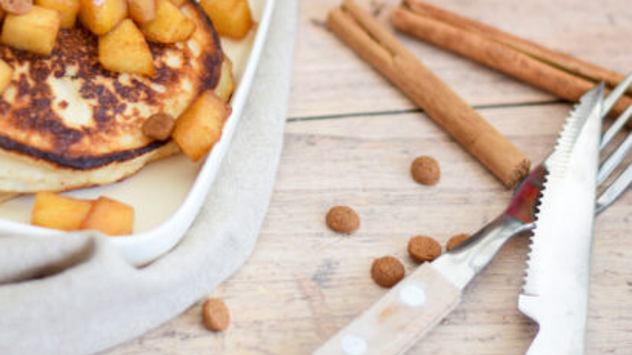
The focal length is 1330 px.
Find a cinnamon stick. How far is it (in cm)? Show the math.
Location: (428, 91)
Endpoints: (335, 8), (523, 175)
Size in pixels = sqrt((523 - 335)^2 + (175 - 8)^2) = 251 px
Physical size: about 7.8 cm
Depth = focal length * physical size / size in pixels = 1330 * 7.8 / 251 = 41.3 cm
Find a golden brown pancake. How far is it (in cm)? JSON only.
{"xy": [46, 97], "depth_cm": 36.1}
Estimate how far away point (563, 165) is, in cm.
38.3
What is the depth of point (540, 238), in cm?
36.7
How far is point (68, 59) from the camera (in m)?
0.37
